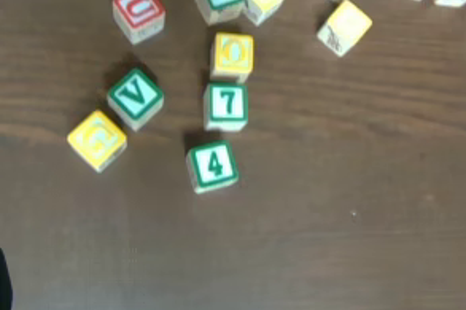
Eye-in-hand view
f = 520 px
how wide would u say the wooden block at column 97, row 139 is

3.4 cm

